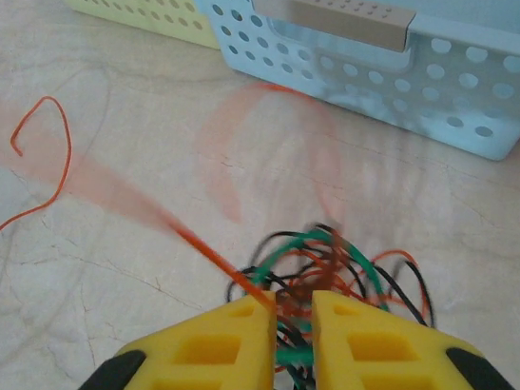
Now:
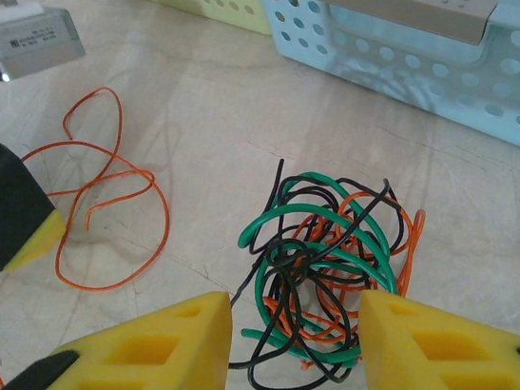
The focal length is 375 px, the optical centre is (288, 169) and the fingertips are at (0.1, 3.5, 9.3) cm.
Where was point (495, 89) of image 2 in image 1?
[425, 94]
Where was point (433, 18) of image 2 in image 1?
[361, 28]
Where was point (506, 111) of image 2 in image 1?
[437, 114]
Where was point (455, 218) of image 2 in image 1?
[397, 216]
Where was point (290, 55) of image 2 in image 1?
[238, 68]
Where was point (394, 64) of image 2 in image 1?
[335, 73]
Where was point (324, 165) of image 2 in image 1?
[274, 172]
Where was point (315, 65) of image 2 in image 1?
[262, 76]
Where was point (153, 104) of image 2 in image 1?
[104, 119]
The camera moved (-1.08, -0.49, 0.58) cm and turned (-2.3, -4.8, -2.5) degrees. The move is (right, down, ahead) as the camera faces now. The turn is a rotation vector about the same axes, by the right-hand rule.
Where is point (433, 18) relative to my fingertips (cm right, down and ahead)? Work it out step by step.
Same point in image 1: (361, 28)
Lens distortion: small
Corrected for the turn = (361, 28) rotated by (2.3, 4.8, 2.5) degrees = (402, 12)
Parallax in x = 402 - 433 = -31 px
Pixels from centre = 402 - 288 = 114 px
Depth = (focal length * move right - pixels from centre * move ahead) / parallax = (375 * (-1.08) - 114 * 0.58) / (-31) = (-405 - 66.12) / (-31) = -471.12 / (-31) = 15.2 cm
Right of the camera = (x - centre x) * depth / focal length = (433 - 288) * 15.2 / 375 = 5.9 cm
Down from the camera = (y - centre y) * depth / focal length = (18 - 169) * 15.2 / 375 = -6.1 cm
From the fingertips = (right, down, depth) - fingertips = (5.9, -6.1, 15.2) - (0.1, 3.5, 9.3) = (5.8, -9.6, 5.9) cm
Between the fingers? no
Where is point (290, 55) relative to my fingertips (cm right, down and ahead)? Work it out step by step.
Same point in image 1: (238, 68)
Lens distortion: small
Corrected for the turn = (238, 68) rotated by (2.3, 4.8, 2.5) degrees = (274, 51)
Parallax in x = 274 - 290 = -16 px
Pixels from centre = 274 - 288 = -14 px
Depth = (focal length * move right - pixels from centre * move ahead) / parallax = (375 * (-1.08) - (-14) * 0.58) / (-16) = (-405 - (-8.12)) / (-16) = -396.88 / (-16) = 24.8 cm
Right of the camera = (x - centre x) * depth / focal length = (290 - 288) * 24.8 / 375 = 0.1 cm
Down from the camera = (y - centre y) * depth / focal length = (55 - 169) * 24.8 / 375 = -7.5 cm
From the fingertips = (right, down, depth) - fingertips = (0.1, -7.5, 24.8) - (0.1, 3.5, 9.3) = (0.0, -11.0, 15.5) cm
Between the fingers? no
